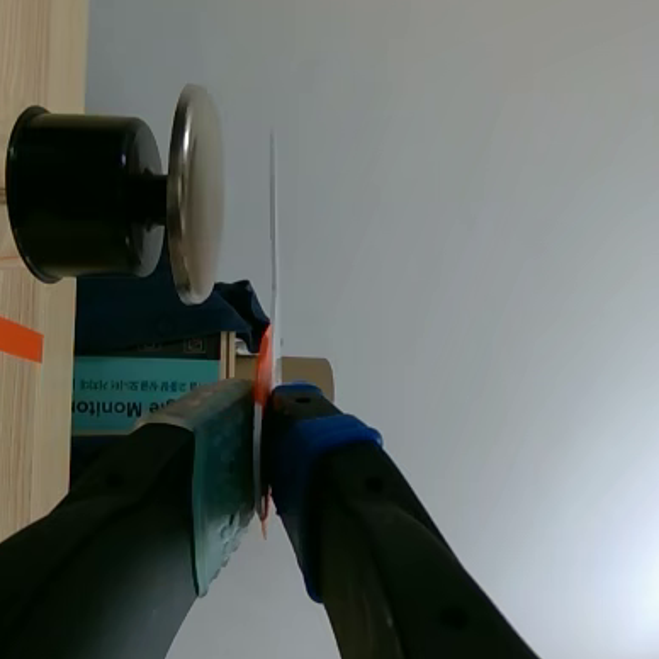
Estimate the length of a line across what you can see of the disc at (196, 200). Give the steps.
Actual span ≈ 4.7 cm
Edge pixels: (196, 85), (196, 303)
Apparent span = 303 − 85 = 218 px
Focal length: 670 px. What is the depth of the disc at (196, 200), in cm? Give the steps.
Distance = focal length × actual span ÷ apparent span = 670 × 4.7 ÷ 218 = 14.4 cm
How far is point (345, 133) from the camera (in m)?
0.927
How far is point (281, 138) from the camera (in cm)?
93.3
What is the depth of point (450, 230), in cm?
100.9
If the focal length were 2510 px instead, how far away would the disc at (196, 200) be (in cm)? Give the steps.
Distance = focal length × actual span ÷ apparent span = 2510 × 4.7 ÷ 218 = 54.1 cm
